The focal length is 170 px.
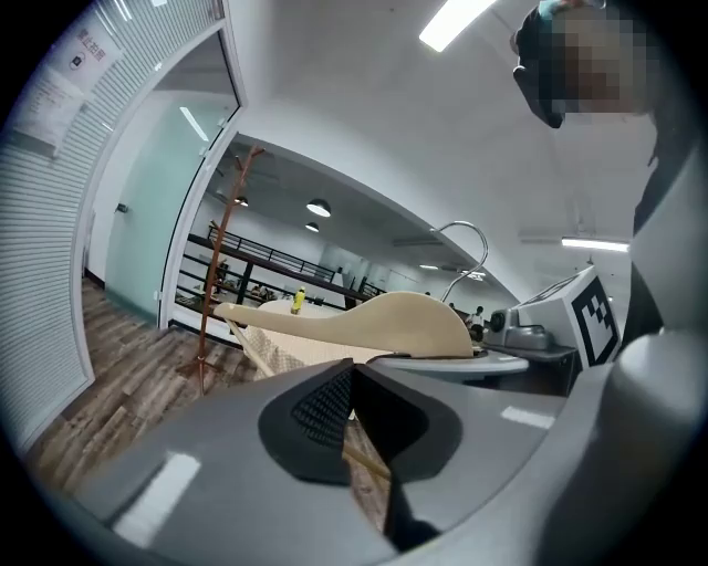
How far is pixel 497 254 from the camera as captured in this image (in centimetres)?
278.1

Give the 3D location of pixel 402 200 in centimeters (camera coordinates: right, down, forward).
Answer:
(61.1, -102.7, 194.2)

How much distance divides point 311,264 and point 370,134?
6443 millimetres

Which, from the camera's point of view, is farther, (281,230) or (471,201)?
(281,230)

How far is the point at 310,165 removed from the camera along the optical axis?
65.49 inches

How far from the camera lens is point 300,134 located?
146.3cm

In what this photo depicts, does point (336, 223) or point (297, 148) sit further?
point (336, 223)

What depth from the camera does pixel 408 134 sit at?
5.975 feet

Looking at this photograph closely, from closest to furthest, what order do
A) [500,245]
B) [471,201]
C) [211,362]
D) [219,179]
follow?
[211,362]
[471,201]
[500,245]
[219,179]

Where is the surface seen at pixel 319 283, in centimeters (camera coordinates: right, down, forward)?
(-39.2, 2.1, 186.9)

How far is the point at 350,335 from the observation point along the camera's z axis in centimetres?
13.3

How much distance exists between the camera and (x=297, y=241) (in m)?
7.27

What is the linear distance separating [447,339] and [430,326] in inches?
0.64

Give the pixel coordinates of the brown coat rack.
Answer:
[214, 255]

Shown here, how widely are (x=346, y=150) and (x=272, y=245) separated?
642.6cm

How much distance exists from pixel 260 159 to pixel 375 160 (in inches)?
179.12

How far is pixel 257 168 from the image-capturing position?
15.298 ft

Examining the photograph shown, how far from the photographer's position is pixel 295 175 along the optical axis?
179.85 inches
